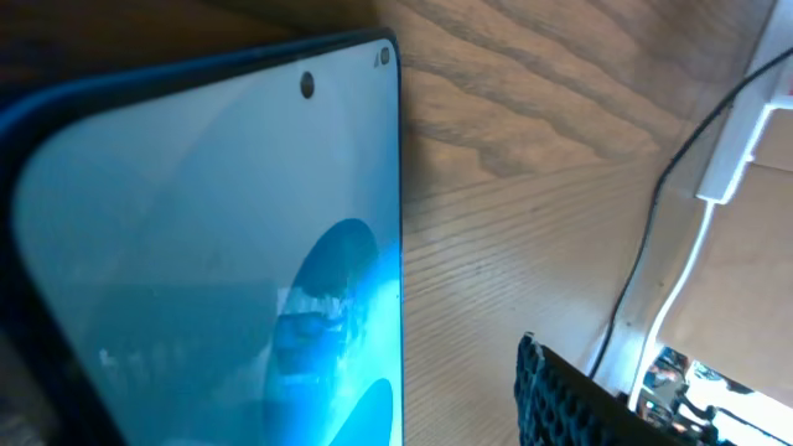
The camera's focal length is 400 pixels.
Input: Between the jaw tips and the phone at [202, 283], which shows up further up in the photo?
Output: In the photo, the phone at [202, 283] appears further up.
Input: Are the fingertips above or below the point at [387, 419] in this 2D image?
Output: The fingertips appear above the point at [387, 419] in the 2D image.
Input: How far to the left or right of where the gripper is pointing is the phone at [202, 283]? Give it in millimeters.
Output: Something like 29 mm to the left.
